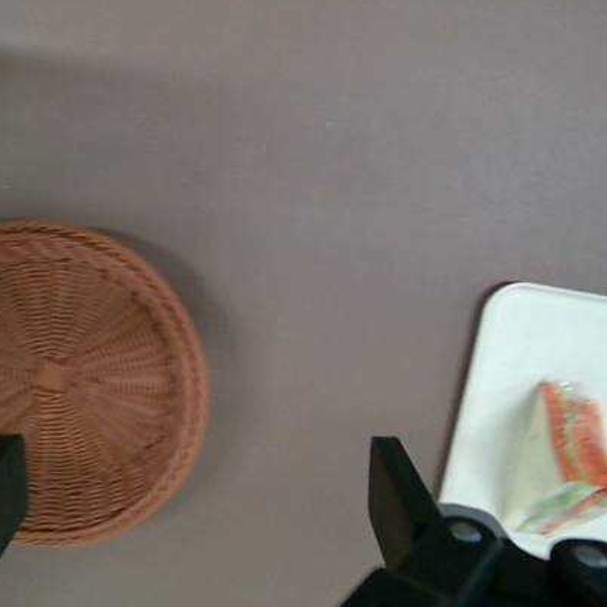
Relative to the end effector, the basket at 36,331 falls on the left.
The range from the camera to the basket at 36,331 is 53.0 cm.
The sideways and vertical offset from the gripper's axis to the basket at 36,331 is 17.6 cm left and 7.6 cm down.
